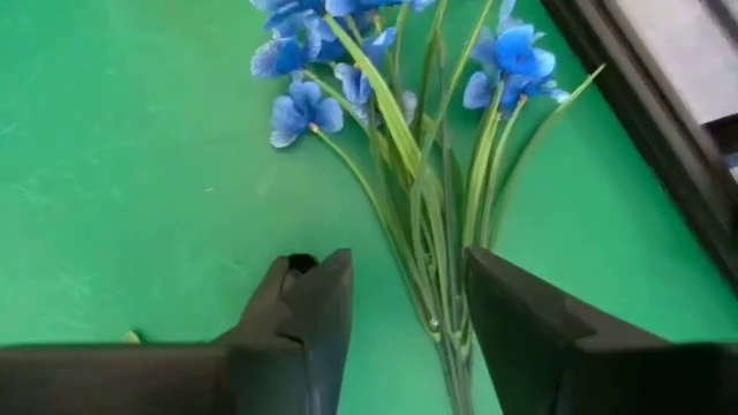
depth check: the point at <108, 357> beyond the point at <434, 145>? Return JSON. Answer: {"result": false}
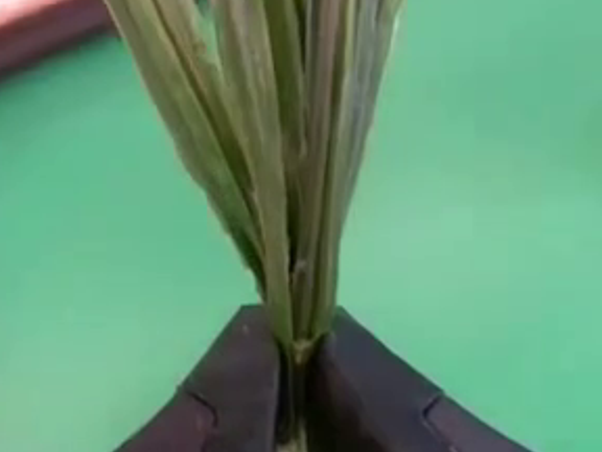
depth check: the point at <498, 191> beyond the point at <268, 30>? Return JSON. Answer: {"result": true}
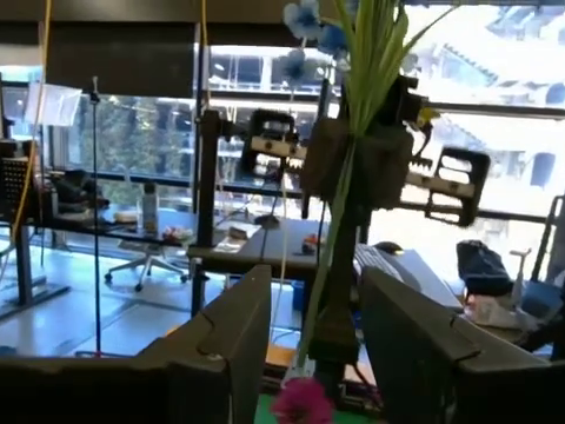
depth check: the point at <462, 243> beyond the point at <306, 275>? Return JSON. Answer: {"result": true}
